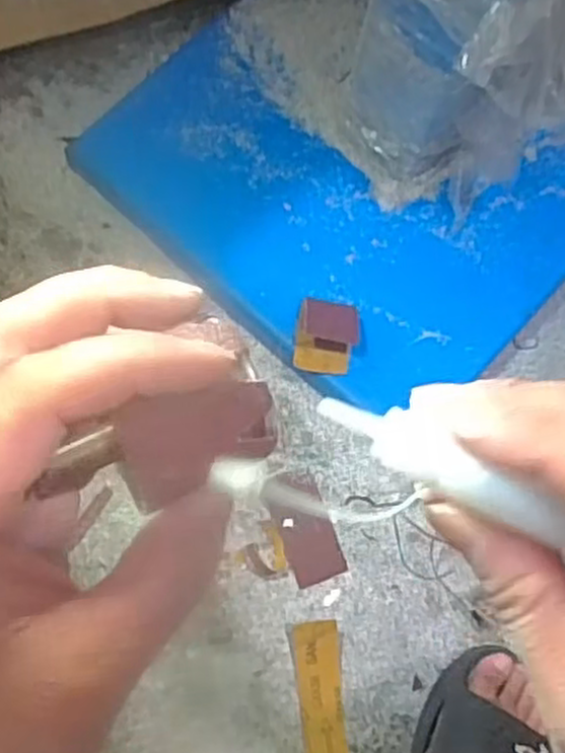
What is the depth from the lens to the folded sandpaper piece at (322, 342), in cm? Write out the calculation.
Edge pixels: (325, 300), (325, 375)
Physical size across the line of sight: about 7.9 cm
Size in the image = 375 - 300 = 75 px
Focal length: about 770 px
Distance from the camera = focal length * physical size / size in the image = 770 * 7.9 / 75 = 81.1 cm
